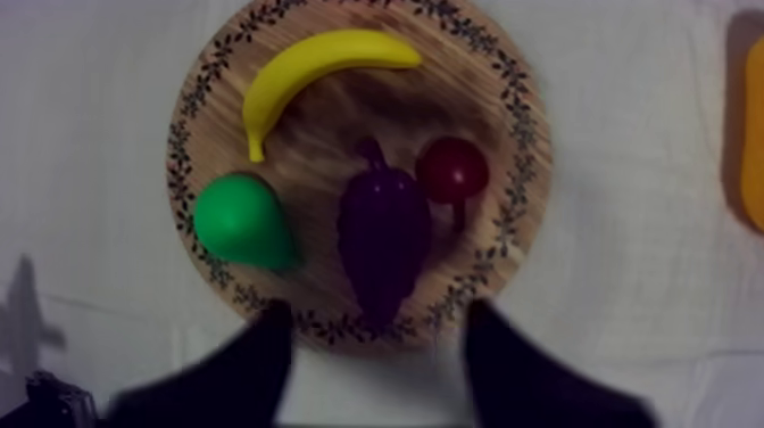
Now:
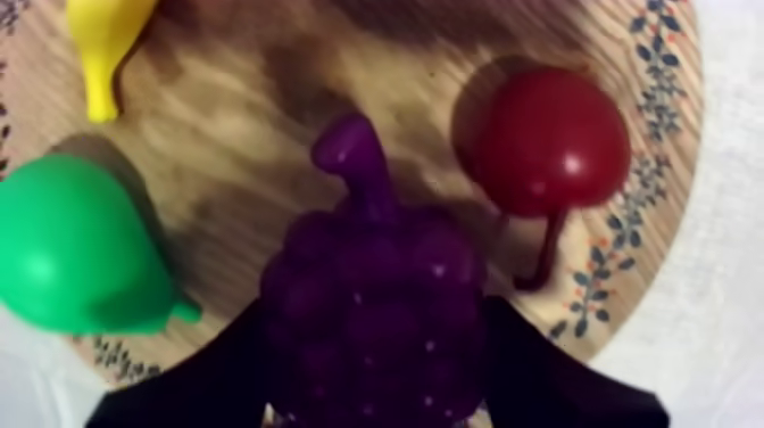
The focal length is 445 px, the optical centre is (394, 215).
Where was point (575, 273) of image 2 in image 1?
[493, 221]
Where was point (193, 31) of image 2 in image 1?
[302, 120]
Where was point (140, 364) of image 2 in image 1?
[263, 299]
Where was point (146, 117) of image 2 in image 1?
[278, 161]
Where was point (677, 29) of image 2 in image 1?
[526, 91]
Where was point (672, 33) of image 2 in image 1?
[524, 94]
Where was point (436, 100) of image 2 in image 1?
[414, 145]
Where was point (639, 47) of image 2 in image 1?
[507, 105]
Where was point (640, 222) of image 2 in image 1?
[524, 191]
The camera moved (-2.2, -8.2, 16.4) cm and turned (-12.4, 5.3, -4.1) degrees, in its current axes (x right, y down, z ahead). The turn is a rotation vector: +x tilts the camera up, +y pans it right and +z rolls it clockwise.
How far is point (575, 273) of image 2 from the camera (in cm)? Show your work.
Match in image 1: (493, 221)
Lens distortion: too large to triangulate
Estimated depth: about 15.3 cm
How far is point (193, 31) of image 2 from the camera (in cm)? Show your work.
Match in image 1: (302, 120)
Lens distortion: too large to triangulate
Estimated depth: about 13.3 cm
